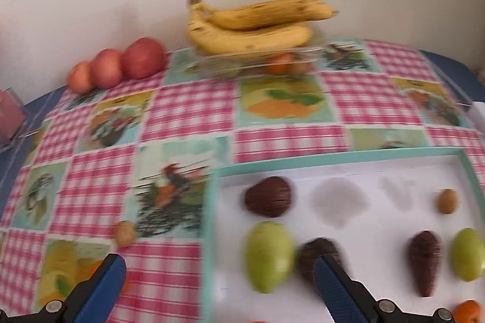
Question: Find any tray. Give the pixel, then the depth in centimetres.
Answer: x=340, y=155, 19 centimetres

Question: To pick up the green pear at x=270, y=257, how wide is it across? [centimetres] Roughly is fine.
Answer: about 4 centimetres

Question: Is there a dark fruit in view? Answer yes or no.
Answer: yes

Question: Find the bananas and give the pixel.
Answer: x=250, y=26

